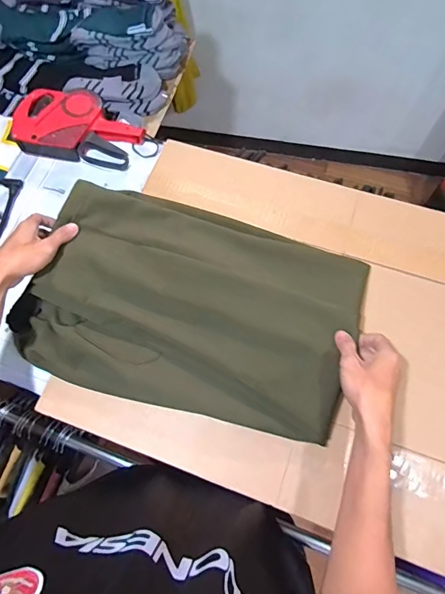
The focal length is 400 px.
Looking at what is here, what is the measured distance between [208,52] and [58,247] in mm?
1383

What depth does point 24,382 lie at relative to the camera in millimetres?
622

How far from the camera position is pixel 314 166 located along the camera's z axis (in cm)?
184.0

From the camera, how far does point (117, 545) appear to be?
1.160ft

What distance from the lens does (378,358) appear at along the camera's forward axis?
1.662 feet

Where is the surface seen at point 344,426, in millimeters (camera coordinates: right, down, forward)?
(168, 179, 563)

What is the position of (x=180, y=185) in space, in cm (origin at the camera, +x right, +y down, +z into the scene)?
(-7.4, -19.8, 70.3)

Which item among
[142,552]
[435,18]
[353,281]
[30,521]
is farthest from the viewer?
[435,18]

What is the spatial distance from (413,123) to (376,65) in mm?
278

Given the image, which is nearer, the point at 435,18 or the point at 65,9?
the point at 65,9

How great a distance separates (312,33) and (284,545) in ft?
5.526

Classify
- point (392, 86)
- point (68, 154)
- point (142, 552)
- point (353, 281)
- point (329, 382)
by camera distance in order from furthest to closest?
1. point (392, 86)
2. point (68, 154)
3. point (353, 281)
4. point (329, 382)
5. point (142, 552)

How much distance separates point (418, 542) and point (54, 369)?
0.536m

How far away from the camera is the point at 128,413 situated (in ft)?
1.959

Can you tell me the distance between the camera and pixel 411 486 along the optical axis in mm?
546

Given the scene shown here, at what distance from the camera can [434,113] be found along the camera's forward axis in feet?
5.132

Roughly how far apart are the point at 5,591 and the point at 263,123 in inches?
72.59

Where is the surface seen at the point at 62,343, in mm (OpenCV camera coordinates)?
(-231, 67, 583)

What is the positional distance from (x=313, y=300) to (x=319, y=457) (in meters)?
0.217

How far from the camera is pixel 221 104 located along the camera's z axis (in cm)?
174.3

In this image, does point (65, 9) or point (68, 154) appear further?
point (65, 9)

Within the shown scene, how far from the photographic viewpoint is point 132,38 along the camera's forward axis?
845 mm

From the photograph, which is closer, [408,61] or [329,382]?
[329,382]
